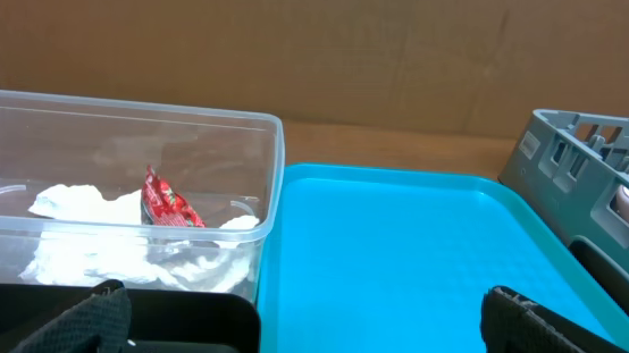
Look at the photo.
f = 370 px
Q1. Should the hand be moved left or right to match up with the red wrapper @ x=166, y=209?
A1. Left.

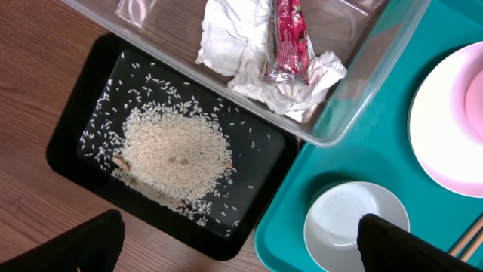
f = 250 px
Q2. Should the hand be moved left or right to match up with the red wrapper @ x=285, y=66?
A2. Right.

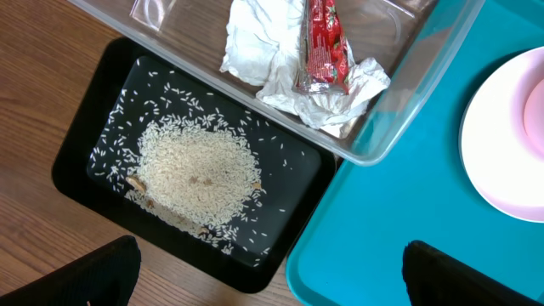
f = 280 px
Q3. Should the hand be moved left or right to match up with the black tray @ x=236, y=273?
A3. Left.

